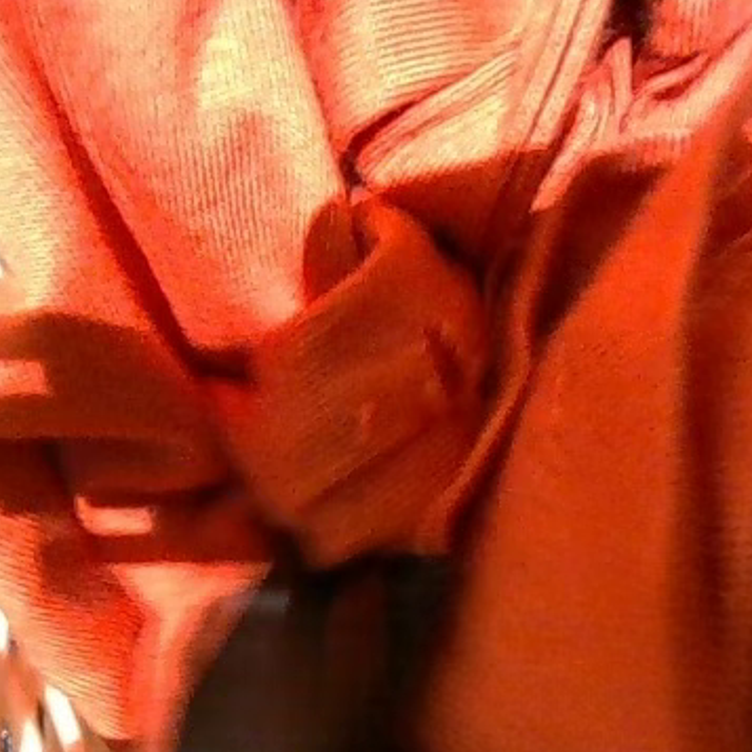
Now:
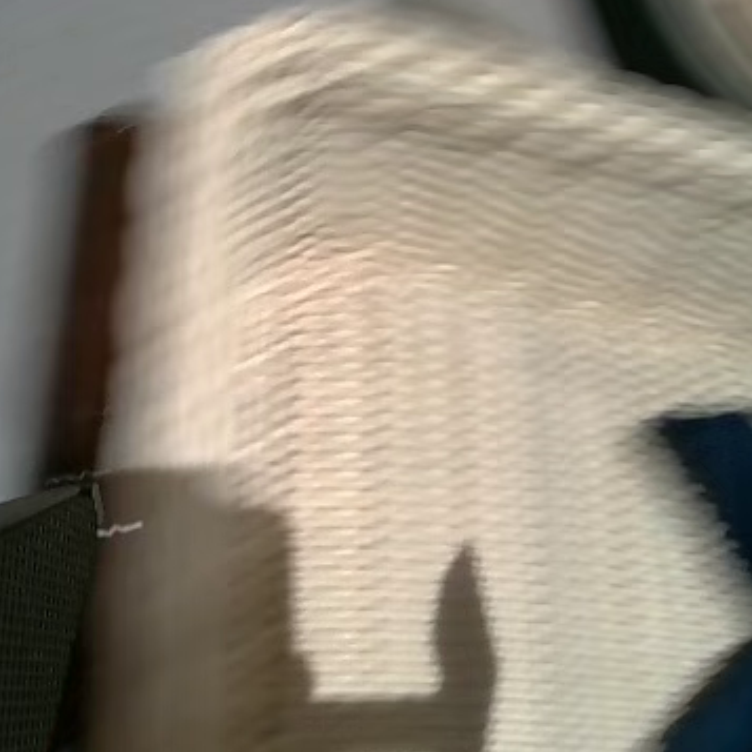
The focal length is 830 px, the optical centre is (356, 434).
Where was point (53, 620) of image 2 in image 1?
on the gripper
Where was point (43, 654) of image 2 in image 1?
on the gripper
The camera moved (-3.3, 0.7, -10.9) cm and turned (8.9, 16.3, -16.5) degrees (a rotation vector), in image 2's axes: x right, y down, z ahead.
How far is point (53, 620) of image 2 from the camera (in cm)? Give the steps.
In image 1: it moves with the camera, so can't triangulate
Depth: about 9.5 cm
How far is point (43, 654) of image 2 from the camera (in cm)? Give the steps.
In image 1: it moves with the camera, so can't triangulate
Depth: about 9.2 cm
